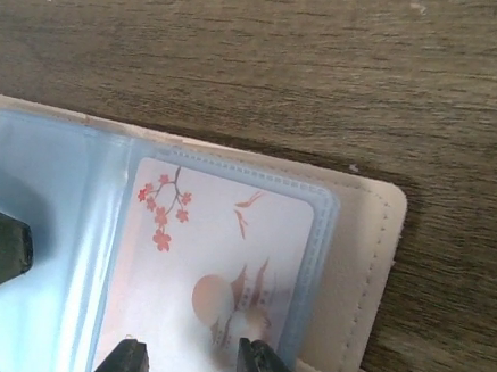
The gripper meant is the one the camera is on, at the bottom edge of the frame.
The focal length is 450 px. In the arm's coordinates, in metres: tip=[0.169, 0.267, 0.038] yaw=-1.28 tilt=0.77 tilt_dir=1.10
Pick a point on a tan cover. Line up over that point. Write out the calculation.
Tan cover: at (373, 209)
Spot straight below the gripper: (225, 353)
Gap right in the image ≈ 0.033 m
Gap up in the image ≈ 0.034 m
Image right, in the arm's axes = (cos(yaw), sin(yaw)) = (cos(-1.28), sin(-1.28)) = (0.287, -0.958)
Image up, in the arm's axes = (-sin(yaw), cos(yaw)) = (0.958, 0.287)
Move = gap right × image right + gap up × image up = 0.033 × (0.287, -0.958) + 0.034 × (0.958, 0.287) = (0.042, -0.022) m
Goal = tip + move = (0.169, 0.267) + (0.042, -0.022) = (0.211, 0.245) m
Distance to move = √(0.042² + (-0.022)²) = 0.047 m
Lined up already (within 0.02 m)? 0.047 ≥ 0.02, so no
